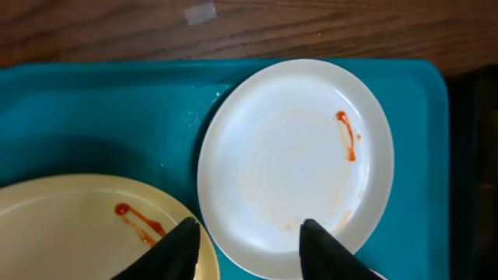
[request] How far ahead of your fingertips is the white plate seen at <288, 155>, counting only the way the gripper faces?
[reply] 12.8 centimeters
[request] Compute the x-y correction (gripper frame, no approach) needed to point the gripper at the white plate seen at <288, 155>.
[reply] Right 3.4 centimeters; down 4.0 centimeters
